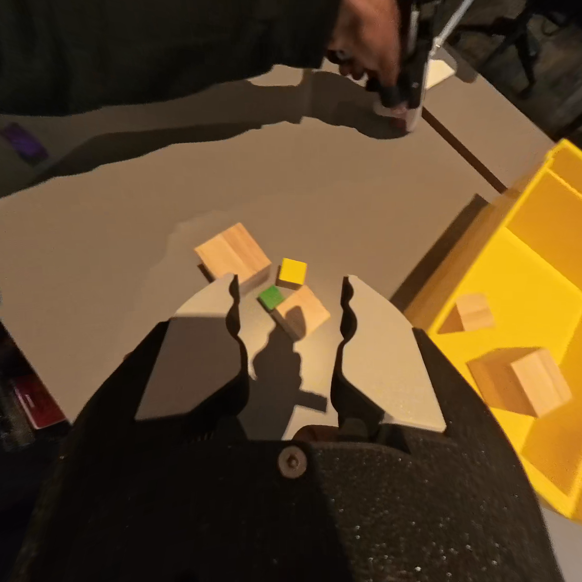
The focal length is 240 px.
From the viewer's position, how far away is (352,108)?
1.198ft

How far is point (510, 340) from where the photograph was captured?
30.0cm

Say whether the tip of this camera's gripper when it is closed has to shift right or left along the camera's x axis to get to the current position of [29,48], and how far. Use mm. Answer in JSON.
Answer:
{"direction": "left", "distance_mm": 172}

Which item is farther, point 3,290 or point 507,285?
point 507,285

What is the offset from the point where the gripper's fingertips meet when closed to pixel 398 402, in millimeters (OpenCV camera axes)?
(29, 40, -80)

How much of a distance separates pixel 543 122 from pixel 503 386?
2.399 m

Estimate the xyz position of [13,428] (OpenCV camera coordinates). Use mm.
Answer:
(-256, 127, 225)

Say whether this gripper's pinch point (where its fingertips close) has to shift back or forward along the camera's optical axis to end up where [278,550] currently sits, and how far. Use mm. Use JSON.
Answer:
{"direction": "back", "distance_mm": 105}

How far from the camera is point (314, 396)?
0.252 m

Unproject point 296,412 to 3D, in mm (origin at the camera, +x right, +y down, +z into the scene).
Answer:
(6, 122, 245)

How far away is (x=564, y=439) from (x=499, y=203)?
10.10 inches

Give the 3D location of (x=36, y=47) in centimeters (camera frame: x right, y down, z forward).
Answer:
(-16.9, -16.2, 16.2)

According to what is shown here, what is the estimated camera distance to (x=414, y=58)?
0.855ft

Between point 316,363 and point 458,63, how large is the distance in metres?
0.573

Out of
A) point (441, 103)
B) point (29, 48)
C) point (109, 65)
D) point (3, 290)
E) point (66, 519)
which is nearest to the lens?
point (66, 519)

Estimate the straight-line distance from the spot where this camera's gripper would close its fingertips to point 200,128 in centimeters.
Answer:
28.9

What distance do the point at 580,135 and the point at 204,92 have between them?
247.8cm

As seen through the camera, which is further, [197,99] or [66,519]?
[197,99]

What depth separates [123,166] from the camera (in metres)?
0.287

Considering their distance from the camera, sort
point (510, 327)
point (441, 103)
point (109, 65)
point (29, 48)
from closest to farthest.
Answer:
1. point (29, 48)
2. point (109, 65)
3. point (510, 327)
4. point (441, 103)

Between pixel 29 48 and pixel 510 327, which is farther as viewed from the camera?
pixel 510 327

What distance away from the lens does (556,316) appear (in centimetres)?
31.9

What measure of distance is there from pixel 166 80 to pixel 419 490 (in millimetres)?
311

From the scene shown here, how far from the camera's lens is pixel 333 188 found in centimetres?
32.4

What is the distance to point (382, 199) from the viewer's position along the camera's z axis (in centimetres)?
33.1

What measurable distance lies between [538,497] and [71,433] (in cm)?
35.3

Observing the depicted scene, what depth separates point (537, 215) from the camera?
31.2cm
